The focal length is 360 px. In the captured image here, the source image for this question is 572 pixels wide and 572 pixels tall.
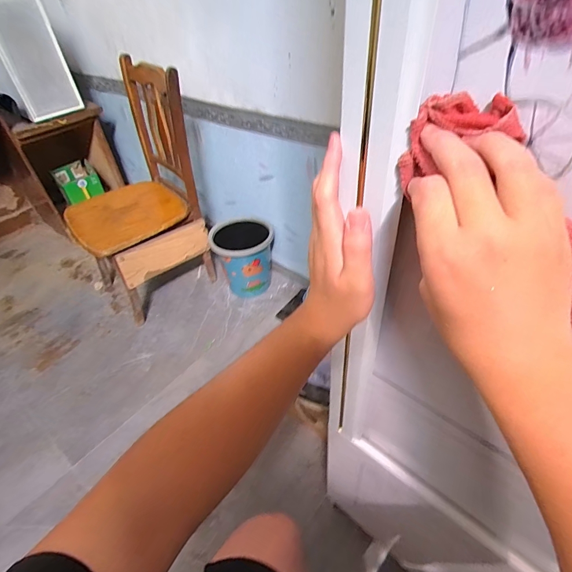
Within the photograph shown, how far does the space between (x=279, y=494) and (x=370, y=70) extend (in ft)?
3.386

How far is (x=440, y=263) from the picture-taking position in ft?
0.734

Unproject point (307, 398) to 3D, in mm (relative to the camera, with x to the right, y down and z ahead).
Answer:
(54, 289, 928)

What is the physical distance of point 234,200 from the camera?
1.582m

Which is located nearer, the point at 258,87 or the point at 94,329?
the point at 258,87

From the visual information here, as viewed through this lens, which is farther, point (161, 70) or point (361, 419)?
point (161, 70)

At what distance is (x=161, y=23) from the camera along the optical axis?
1.312m

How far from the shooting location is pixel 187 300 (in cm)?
155.7

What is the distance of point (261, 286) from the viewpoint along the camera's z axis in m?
1.549

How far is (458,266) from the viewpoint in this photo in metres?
0.218

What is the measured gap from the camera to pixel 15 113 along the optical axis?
155.1 centimetres

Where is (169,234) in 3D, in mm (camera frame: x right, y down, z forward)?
(-430, -192, 1336)

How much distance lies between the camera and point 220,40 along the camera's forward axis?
45.96 inches

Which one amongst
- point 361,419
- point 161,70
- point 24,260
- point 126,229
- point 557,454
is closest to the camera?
point 557,454

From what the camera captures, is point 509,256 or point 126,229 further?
point 126,229

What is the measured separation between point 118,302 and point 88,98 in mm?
1047

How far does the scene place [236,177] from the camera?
1.496m

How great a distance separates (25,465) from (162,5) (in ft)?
5.097

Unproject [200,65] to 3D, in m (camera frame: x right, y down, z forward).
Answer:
(-0.299, -0.772, 1.259)

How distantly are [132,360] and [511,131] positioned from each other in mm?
1358

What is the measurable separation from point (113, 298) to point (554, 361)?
5.284ft

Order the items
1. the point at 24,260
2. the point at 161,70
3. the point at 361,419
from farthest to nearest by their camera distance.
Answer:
the point at 24,260
the point at 161,70
the point at 361,419

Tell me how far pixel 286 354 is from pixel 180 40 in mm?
1362
